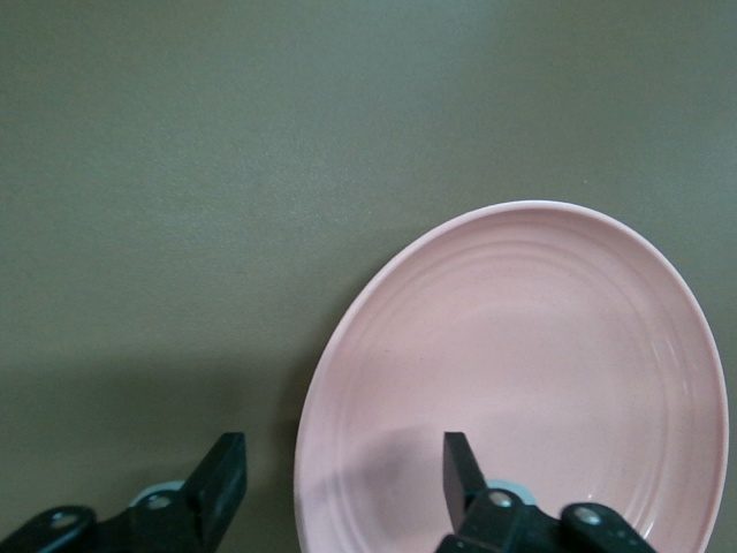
* **the pink plate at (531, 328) offset left or right of the jaws:** 3.2 inches to the right.
* **the pink plate z-depth:** 7.9 inches.
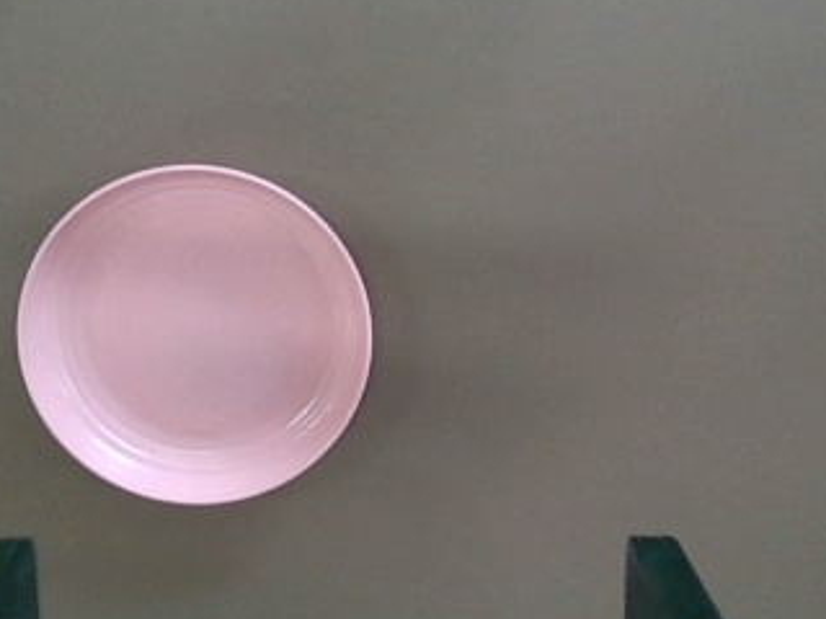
* **the pink plate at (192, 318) offset left or right of the jaws:** 4.3 inches to the left.
* **the pink plate z-depth:** 23.0 inches.
